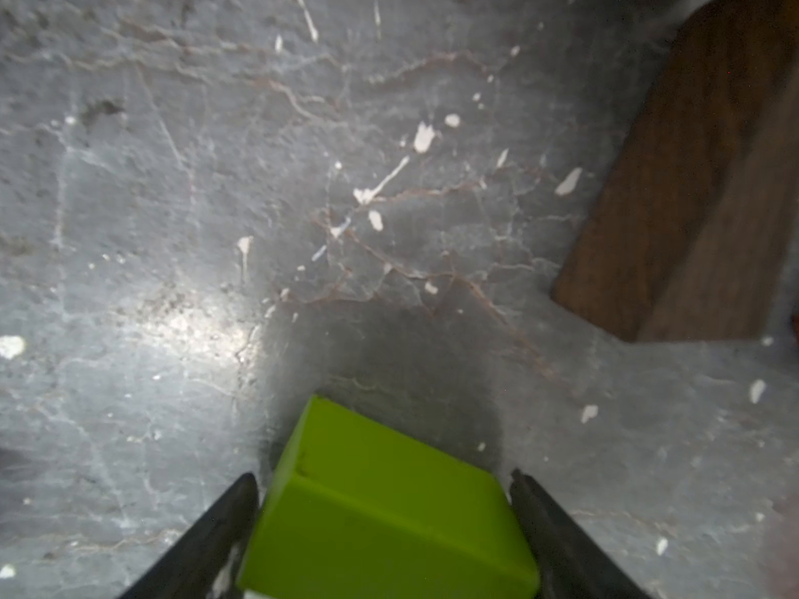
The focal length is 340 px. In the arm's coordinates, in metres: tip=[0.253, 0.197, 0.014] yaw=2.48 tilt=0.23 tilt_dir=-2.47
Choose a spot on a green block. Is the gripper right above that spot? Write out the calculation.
Green block: pixel (386, 517)
Where the gripper would land: (394, 489)
Error right in the picture: about -0.002 m
Error up in the picture: about 0.015 m (as if seen from straight overhead; perspective puts the point's pixel below the landing spot)
Picture right, in the arm's axes = (cos(yaw), sin(yaw)) = (cos(2.48), sin(2.48)) = (-0.789, 0.614)
Picture up, in the arm's axes = (-sin(yaw), cos(yaw)) = (-0.614, -0.789)
Move = error right * picture right + error up * picture up = -0.002 * (-0.789, 0.614) + 0.015 * (-0.614, -0.789) = (-0.008, -0.013) m
New position = tip + move = (0.253, 0.197) + (-0.008, -0.013) = (0.245, 0.184) m
Length of the move = sqrt((-0.008)^2 + (-0.013)^2) = 0.015 m
Lined up (within 0.02 m)? 0.015 < 0.02, so yes
